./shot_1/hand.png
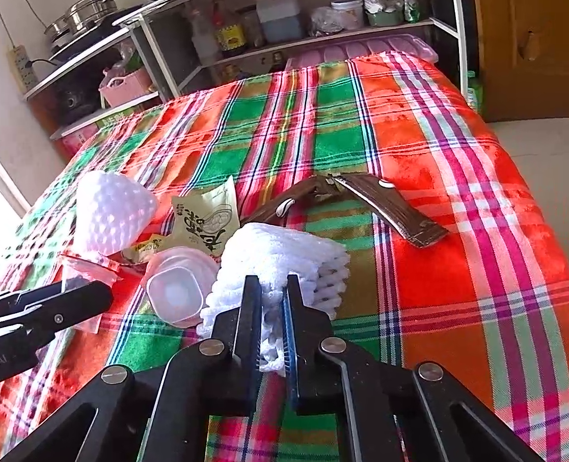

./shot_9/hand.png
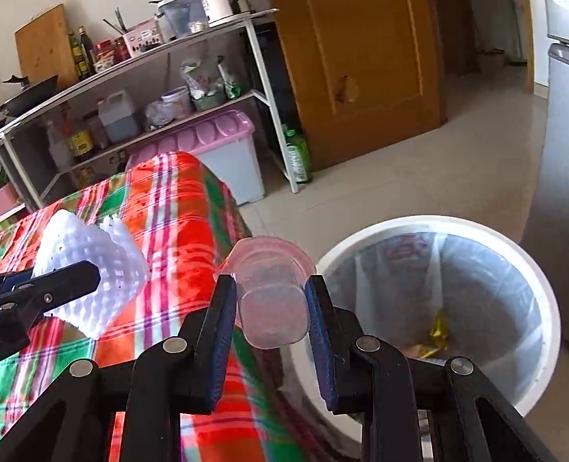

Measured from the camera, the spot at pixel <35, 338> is 9.3 in away.
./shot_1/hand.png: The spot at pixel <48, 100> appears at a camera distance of 40.8 in.
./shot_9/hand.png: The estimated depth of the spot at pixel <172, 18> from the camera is 36.6 in.
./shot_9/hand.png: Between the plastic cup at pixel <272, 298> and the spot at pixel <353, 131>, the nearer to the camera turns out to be the plastic cup at pixel <272, 298>.
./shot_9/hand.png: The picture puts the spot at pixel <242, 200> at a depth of 49.8 in.
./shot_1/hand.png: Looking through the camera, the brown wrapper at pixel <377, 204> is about 7.0 in away.
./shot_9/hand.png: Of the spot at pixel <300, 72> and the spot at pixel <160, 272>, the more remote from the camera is the spot at pixel <300, 72>.
